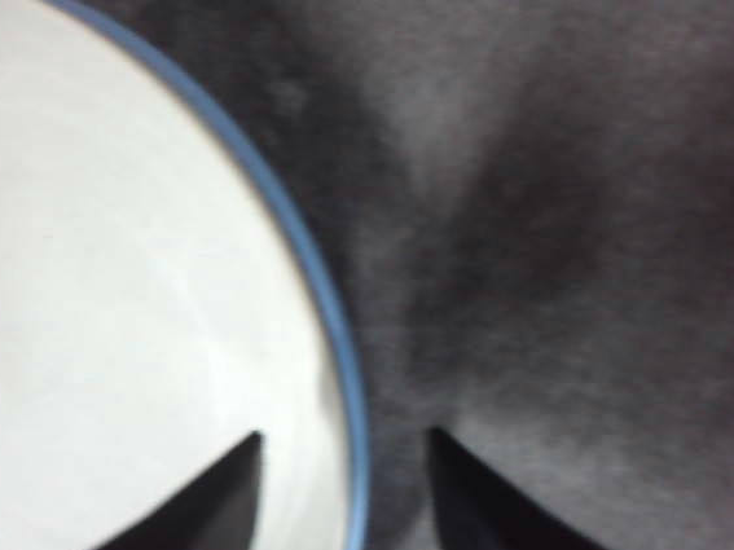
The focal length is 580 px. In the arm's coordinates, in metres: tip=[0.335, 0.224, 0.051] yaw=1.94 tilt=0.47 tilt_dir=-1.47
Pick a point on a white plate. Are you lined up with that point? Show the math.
White plate: at (87, 322)
Where the gripper would land: (365, 431)
Gap right in the picture ≈ -0.077 m
Gap up in the picture ≈ 0.017 m
Picture right, in the arm's axes = (cos(yaw), sin(yaw)) = (cos(1.94), sin(1.94)) = (-0.361, 0.933)
Picture up, in the arm's axes = (-sin(yaw), cos(yaw)) = (-0.933, -0.361)
Move = gap right · picture right + gap up · picture up = -0.077 · (-0.361, 0.933) + 0.017 · (-0.933, -0.361) = (0.012, -0.078) m
Target = tip + move = (0.335, 0.224) + (0.012, -0.078) = (0.347, 0.146) m
Distance to move = √(0.012² + (-0.078)²) = 0.079 m
Lined up (within 0.02 m)? 0.079 ≥ 0.02, so no
